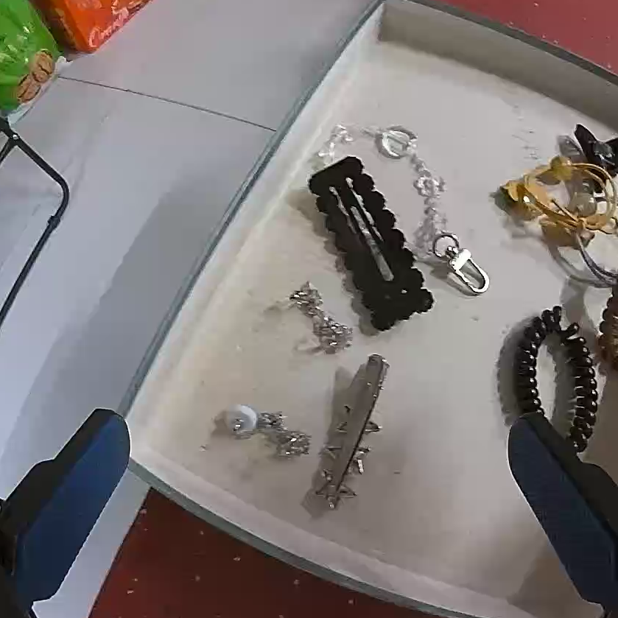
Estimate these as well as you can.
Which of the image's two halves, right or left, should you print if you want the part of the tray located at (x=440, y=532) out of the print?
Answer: left
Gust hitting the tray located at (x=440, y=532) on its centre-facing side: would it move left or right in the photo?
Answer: right
